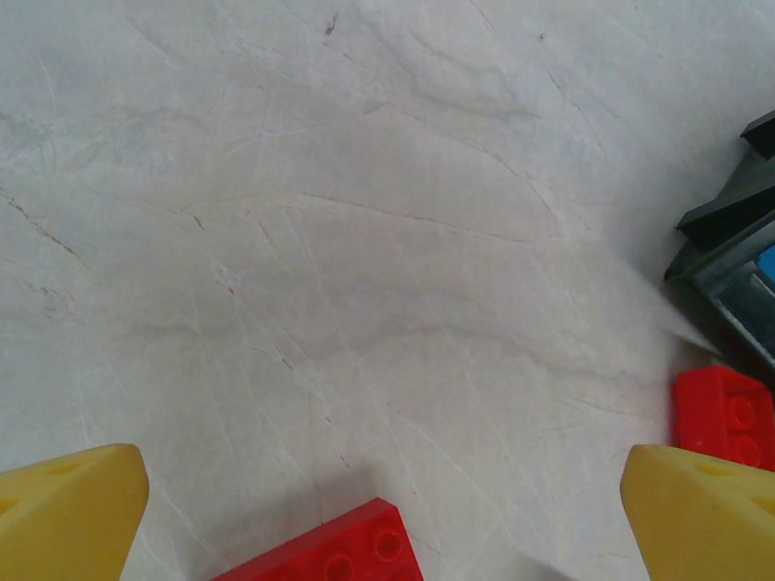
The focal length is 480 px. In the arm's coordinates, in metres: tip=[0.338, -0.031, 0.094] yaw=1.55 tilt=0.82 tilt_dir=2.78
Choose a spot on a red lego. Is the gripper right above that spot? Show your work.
Red lego: pixel (365, 545)
Spot straight below the gripper: (306, 459)
Gap right in the image ≈ 0.013 m
Gap up in the image ≈ -0.024 m
Image right, in the arm's axes = (cos(yaw), sin(yaw)) = (cos(1.55), sin(1.55)) = (0.021, 1.000)
Image up, in the arm's axes = (-sin(yaw), cos(yaw)) = (-1.000, 0.021)
Move = gap right · image right + gap up · image up = 0.013 · (0.021, 1.000) + (-0.024) · (-1.000, 0.021) = (0.024, 0.012) m
Target = tip + move = (0.338, -0.031) + (0.024, 0.012) = (0.362, -0.019) m
Length of the move = √(0.024² + 0.012²) = 0.027 m
Lined up (within 0.02 m)? 0.027 ≥ 0.02, so no
